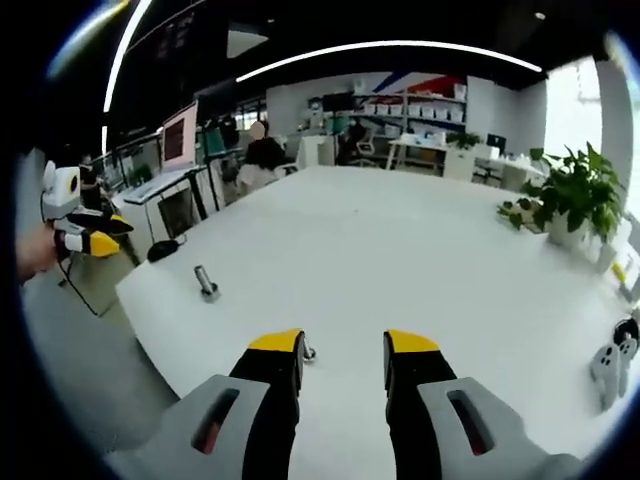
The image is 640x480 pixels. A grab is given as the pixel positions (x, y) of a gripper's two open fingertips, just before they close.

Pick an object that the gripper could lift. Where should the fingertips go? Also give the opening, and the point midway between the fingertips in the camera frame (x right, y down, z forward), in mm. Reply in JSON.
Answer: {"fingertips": [[194, 287], [216, 277]], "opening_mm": 47, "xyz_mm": [-226, 77, 314]}

